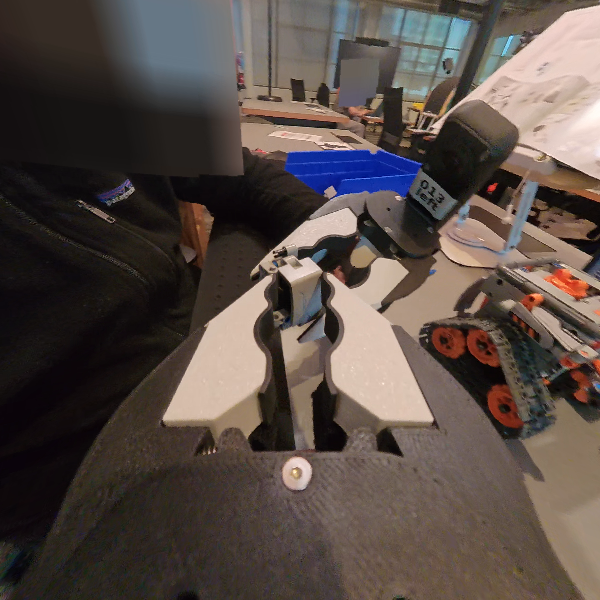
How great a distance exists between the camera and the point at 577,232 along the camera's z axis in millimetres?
2178

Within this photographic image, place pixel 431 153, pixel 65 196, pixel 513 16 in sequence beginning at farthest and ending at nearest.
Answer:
1. pixel 513 16
2. pixel 65 196
3. pixel 431 153

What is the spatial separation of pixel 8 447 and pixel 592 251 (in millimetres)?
3218

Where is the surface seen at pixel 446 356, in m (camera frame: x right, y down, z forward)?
(0.167, 0.064, 0.287)

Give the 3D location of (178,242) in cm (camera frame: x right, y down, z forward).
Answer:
(-15.9, -7.5, 32.9)

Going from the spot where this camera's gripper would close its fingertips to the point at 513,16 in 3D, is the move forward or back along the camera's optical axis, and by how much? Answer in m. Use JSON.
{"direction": "forward", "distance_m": 4.456}

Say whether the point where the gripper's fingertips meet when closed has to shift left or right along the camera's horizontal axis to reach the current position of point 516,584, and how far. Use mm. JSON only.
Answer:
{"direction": "right", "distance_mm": 32}

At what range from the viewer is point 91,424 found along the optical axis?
22.9cm

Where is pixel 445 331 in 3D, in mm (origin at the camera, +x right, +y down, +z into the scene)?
(161, 35, 279)

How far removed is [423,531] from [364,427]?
0.025 meters

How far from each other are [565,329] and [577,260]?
0.498 m

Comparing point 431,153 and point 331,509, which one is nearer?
point 331,509

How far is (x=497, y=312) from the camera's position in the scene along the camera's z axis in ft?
0.806

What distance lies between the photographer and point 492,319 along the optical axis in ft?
0.777

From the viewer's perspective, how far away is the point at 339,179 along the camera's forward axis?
67.7 cm

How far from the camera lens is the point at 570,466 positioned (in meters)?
0.216

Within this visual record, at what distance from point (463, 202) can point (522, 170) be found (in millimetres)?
309

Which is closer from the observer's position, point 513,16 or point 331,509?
point 331,509

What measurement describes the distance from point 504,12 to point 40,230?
7.995m

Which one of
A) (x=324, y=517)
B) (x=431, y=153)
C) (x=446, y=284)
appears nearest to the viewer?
(x=324, y=517)

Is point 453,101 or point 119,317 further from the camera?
point 453,101

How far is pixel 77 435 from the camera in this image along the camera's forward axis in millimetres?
227

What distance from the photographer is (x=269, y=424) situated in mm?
204

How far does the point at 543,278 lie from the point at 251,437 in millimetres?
300

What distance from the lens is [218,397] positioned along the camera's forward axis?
0.222 feet

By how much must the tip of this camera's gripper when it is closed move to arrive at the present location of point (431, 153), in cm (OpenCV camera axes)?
(9.4, -9.0, 2.8)

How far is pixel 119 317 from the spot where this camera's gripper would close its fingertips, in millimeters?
180
